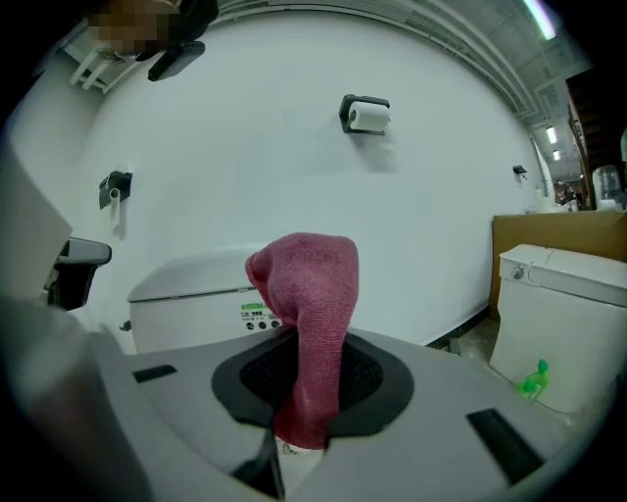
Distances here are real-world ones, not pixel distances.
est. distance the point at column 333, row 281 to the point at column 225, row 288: 5.7 inches
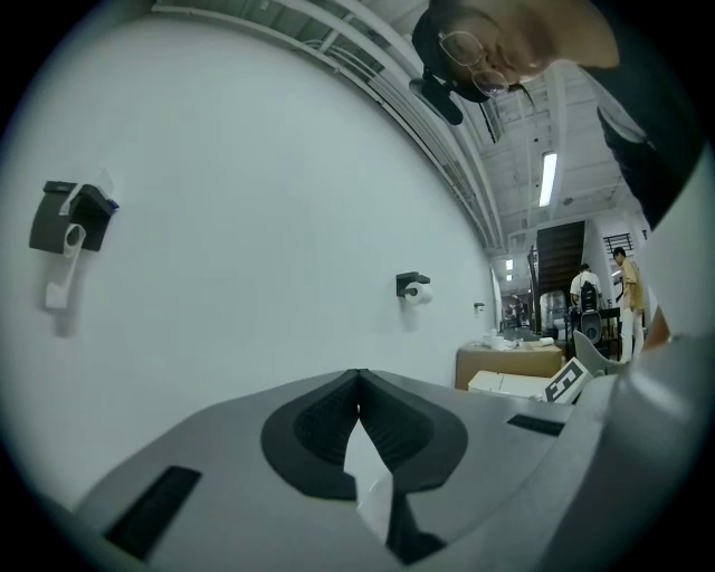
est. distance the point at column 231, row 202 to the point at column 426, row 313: 38.9 inches
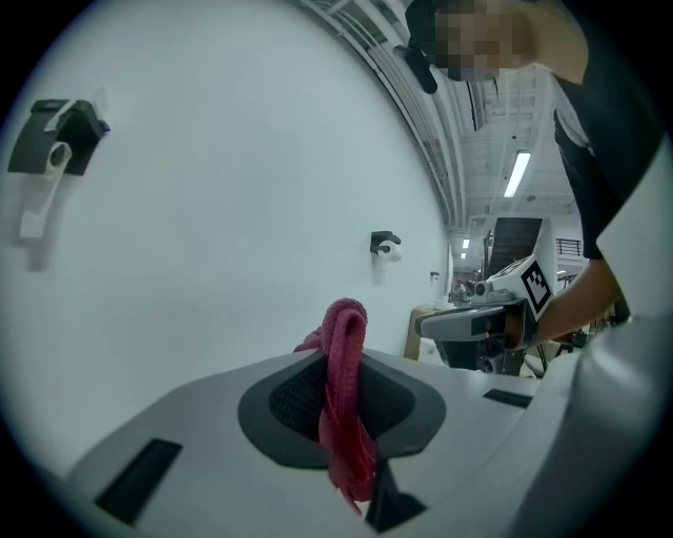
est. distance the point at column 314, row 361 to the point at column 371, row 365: 1.2 inches
